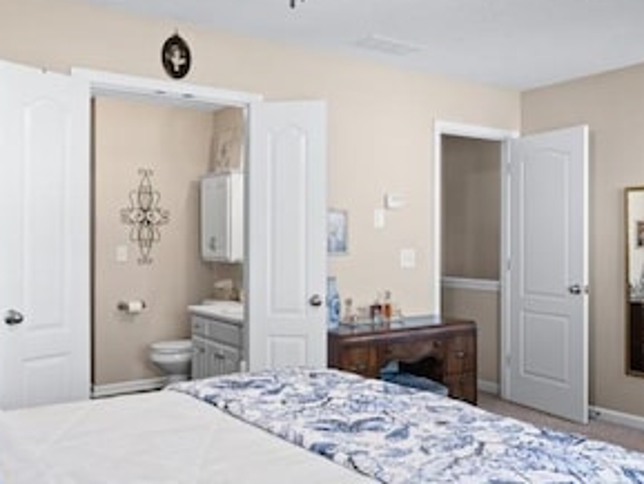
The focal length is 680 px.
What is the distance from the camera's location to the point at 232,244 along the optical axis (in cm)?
552

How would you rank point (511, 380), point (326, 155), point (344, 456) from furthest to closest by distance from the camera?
point (511, 380), point (326, 155), point (344, 456)

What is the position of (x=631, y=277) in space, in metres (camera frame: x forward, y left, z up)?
(4.58, -2.16, -0.25)

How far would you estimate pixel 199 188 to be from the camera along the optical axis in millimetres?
6063

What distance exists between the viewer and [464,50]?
4335mm

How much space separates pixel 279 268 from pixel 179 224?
2267 mm

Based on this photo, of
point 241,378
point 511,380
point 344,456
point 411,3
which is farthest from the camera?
point 511,380

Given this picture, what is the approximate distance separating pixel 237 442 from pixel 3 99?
7.45ft

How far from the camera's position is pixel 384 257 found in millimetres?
4787

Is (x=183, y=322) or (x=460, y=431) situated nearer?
(x=460, y=431)

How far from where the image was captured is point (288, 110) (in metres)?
4.09

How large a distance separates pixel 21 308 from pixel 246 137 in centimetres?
156

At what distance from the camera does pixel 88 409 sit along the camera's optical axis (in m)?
2.15

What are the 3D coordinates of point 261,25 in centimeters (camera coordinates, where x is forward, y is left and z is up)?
(397, 33, 123)

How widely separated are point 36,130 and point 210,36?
3.84ft

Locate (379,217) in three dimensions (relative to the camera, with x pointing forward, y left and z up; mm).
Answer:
(4763, -419, 169)

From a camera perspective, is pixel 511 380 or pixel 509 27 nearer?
pixel 509 27

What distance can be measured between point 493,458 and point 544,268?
373 centimetres

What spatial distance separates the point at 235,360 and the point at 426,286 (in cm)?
149

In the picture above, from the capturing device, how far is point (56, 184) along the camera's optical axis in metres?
3.47

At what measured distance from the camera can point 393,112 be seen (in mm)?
4812

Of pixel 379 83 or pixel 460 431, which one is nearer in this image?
pixel 460 431

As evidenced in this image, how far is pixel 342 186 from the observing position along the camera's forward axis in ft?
15.1
